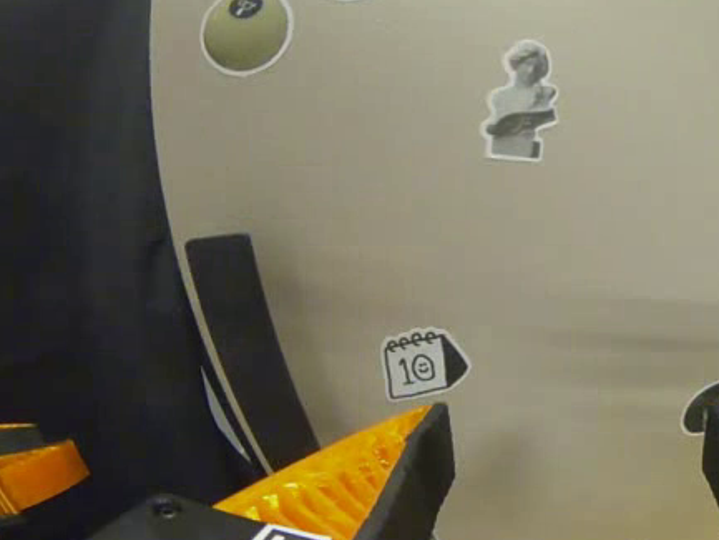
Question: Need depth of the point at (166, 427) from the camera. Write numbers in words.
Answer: ninety centimetres

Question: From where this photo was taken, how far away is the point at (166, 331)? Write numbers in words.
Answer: eighty-seven centimetres

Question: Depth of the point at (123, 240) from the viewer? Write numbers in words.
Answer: eighty-seven centimetres

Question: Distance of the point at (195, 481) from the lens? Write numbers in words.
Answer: ninety-one centimetres

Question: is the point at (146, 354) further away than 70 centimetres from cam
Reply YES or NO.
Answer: YES

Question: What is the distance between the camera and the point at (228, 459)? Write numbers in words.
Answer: eighty-nine centimetres

